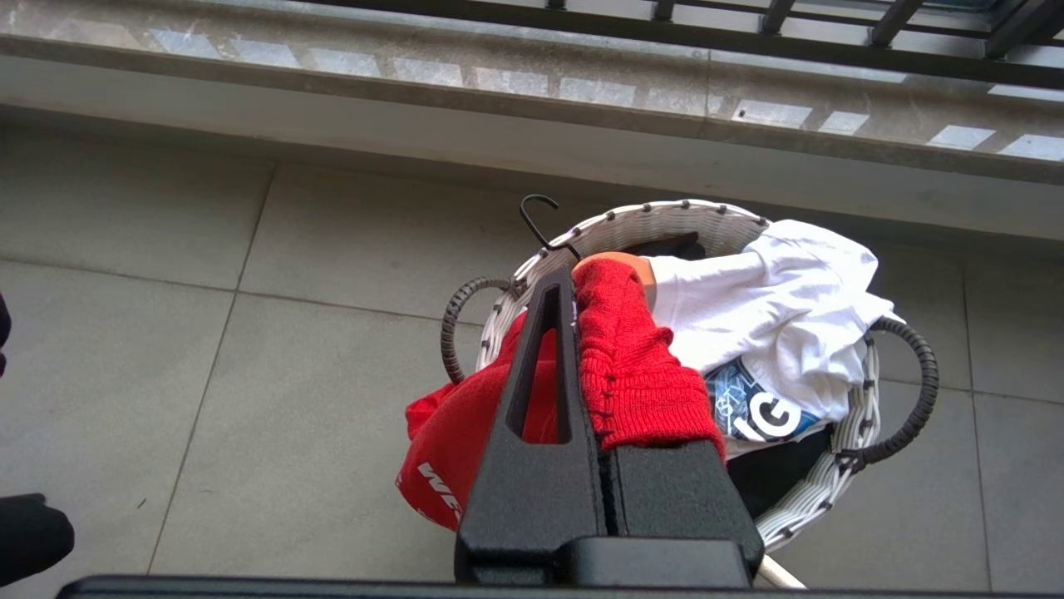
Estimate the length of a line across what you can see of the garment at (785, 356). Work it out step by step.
Actual size ≈ 19.0 cm
Edges: (753, 241), (807, 433)
Size in pixels = √((807 - 753)² + (433 - 241)²) = 199 px
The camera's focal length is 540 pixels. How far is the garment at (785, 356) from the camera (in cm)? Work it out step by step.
Distance from the camera = focal length · actual size / size in pixels = 540 · 19.0 / 199 = 51.6 cm
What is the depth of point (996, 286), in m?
0.894
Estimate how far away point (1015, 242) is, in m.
0.858
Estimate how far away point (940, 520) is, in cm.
79.0
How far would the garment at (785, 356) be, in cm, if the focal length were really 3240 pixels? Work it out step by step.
Distance from the camera = focal length · actual size / size in pixels = 3240 · 19.0 / 199 = 309.3 cm
